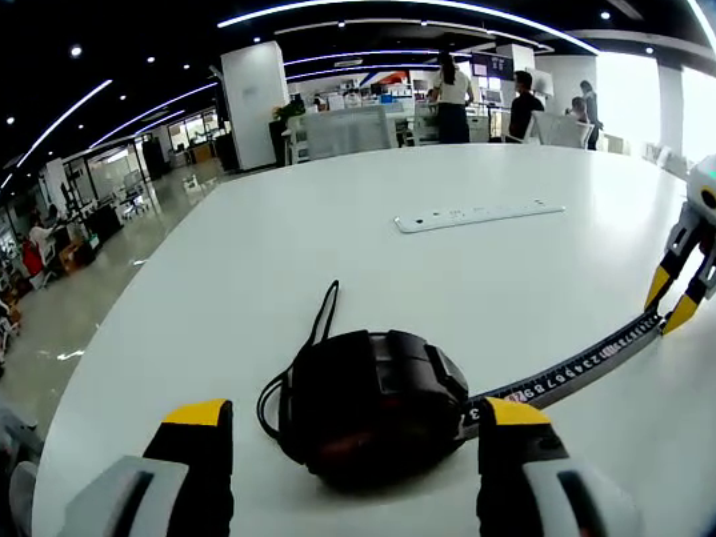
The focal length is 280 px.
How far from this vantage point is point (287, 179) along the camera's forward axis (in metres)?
0.696

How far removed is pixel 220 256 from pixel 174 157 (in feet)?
22.102

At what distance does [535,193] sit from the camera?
43.5 centimetres

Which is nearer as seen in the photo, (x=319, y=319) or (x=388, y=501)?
(x=388, y=501)

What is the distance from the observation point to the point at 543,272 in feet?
0.820

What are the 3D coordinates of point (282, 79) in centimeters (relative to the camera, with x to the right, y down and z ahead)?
(-141.6, -346.9, 416.4)

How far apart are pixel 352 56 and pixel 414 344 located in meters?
6.839

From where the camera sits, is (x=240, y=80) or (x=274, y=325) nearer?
(x=274, y=325)

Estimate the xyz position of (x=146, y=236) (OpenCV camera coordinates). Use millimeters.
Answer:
(-2764, -435, 2881)

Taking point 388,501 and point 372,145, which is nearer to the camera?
point 388,501

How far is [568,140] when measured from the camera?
3.452ft

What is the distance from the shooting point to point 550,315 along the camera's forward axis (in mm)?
201

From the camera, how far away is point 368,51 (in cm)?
491.1

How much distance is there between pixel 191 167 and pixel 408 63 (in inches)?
212.04

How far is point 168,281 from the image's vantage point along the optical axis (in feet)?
1.099

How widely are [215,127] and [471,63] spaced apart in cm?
516.8

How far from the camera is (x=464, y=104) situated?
2.409 meters
